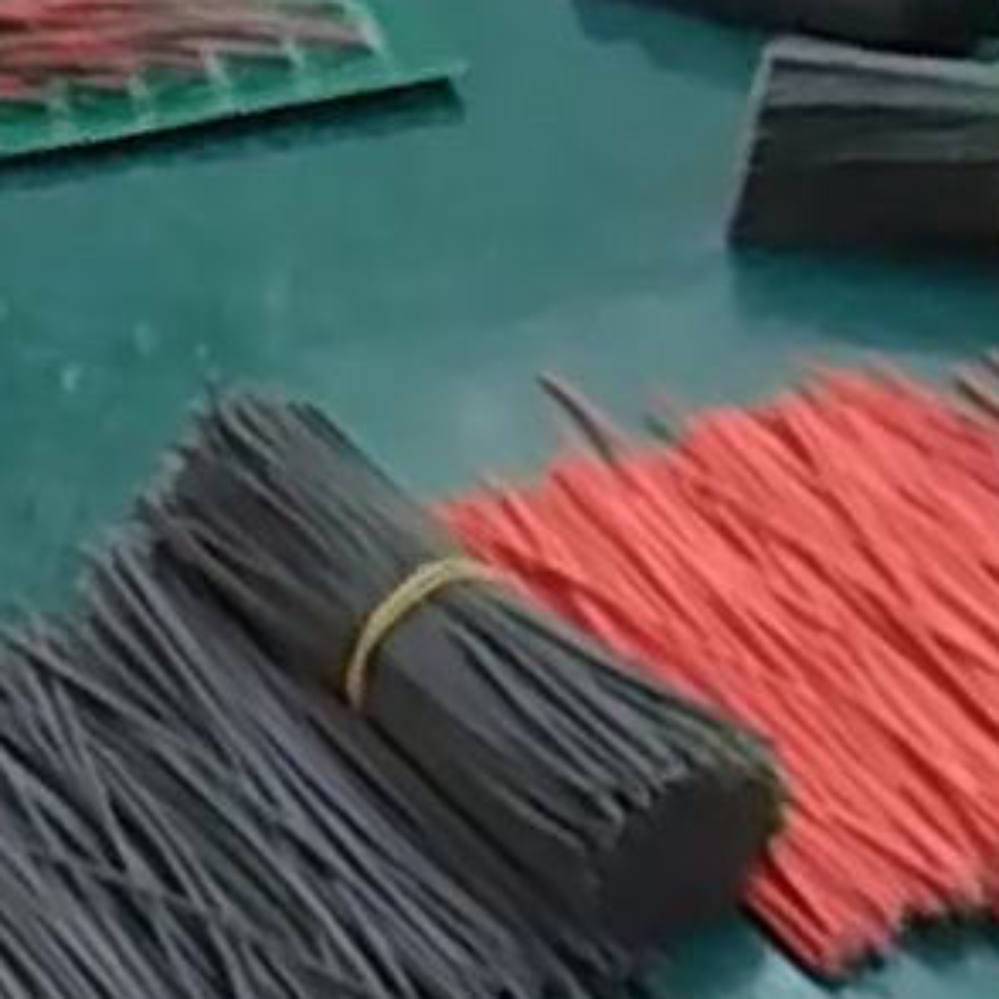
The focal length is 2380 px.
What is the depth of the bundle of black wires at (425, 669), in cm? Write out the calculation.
Opposite edges: (172, 457), (745, 885)
True size ≈ 11.3 cm
Apparent size = √((745 − 172)² + (885 − 457)²) = 715 px
Depth = focal length × true size ÷ apparent size = 2380 × 11.3 ÷ 715 = 37.6 cm
